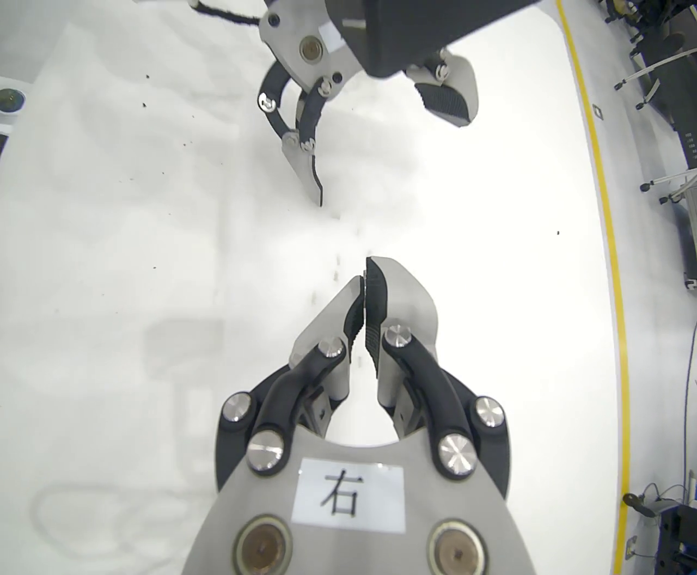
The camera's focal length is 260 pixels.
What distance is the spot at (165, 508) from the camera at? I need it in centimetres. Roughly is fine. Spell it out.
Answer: fourteen centimetres
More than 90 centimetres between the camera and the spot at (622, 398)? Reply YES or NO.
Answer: YES
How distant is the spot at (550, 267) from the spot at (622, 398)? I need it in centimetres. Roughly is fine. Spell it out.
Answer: one hundred eighty-eight centimetres
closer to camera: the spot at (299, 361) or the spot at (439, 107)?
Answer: the spot at (299, 361)
